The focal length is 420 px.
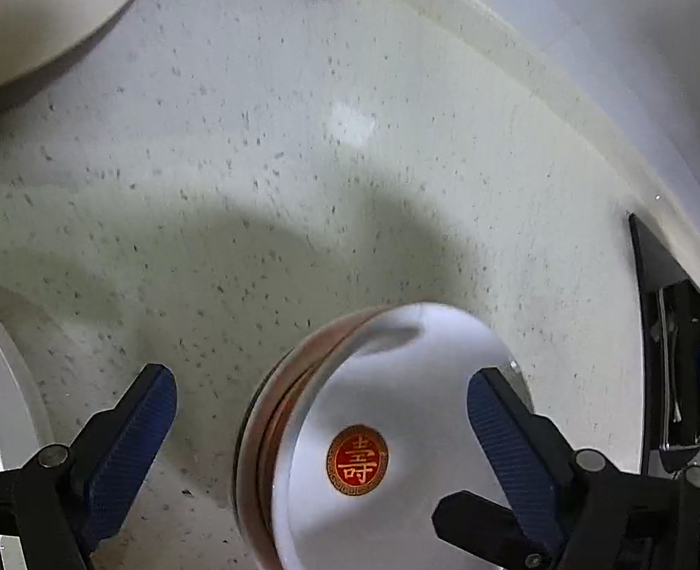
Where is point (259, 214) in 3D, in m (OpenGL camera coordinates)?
(-0.042, 0.032, -0.191)

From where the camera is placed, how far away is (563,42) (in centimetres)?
33.1

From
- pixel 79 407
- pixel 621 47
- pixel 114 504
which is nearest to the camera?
pixel 114 504

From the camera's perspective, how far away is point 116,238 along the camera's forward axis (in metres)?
0.15

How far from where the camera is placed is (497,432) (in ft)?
0.31

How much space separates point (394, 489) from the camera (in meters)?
0.16

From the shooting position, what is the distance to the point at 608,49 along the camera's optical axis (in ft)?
1.06

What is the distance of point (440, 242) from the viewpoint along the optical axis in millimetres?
250

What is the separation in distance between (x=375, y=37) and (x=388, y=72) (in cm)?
3.5

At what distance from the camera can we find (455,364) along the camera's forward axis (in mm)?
148

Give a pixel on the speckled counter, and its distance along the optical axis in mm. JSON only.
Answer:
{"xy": [299, 138], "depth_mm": 215}

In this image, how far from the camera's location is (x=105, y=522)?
0.217 feet

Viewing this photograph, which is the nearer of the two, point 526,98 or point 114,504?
point 114,504

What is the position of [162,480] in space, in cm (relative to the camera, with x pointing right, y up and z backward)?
(-7.1, -7.8, -14.1)

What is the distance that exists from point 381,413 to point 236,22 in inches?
8.98

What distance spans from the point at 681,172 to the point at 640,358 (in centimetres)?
29.3

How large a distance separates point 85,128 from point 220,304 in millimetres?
103

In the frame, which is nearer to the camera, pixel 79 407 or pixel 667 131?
pixel 79 407
